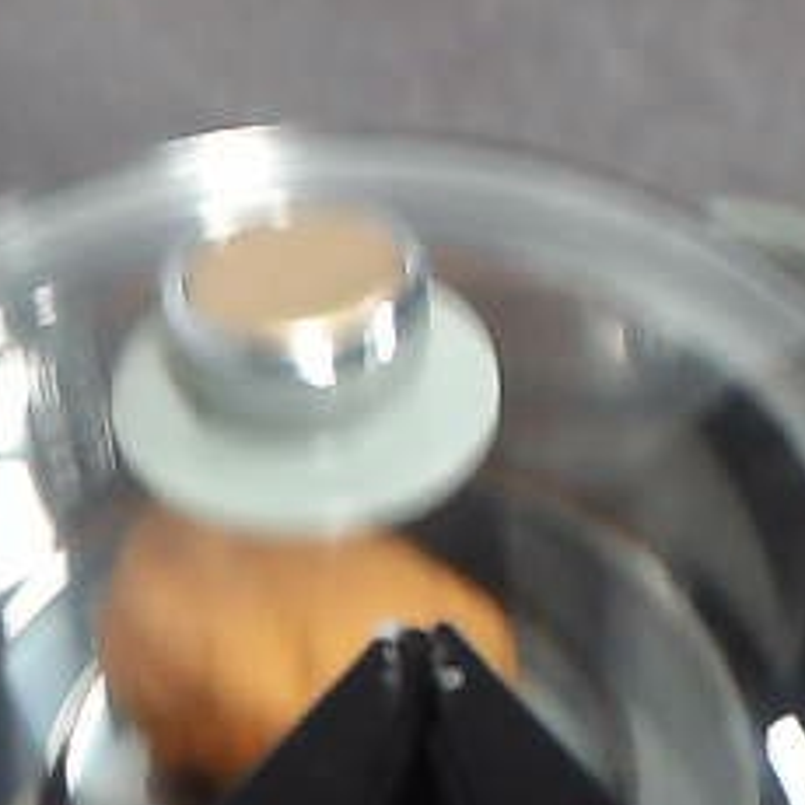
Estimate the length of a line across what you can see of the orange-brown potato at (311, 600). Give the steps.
Real size: about 7.5 cm
Opposite edges: (110, 683), (427, 554)
Size in pixels = sqrt((427 - 110)^2 + (683 - 554)^2) = 342 px
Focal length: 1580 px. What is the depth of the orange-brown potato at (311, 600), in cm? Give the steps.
Depth = focal length * real size / size in pixels = 1580 * 7.5 / 342 = 34.6 cm
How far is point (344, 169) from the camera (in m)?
0.390
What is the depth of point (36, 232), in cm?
37.1
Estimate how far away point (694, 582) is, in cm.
39.4
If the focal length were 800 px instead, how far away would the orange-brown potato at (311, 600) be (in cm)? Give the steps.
Depth = focal length * real size / size in pixels = 800 * 7.5 / 342 = 17.5 cm
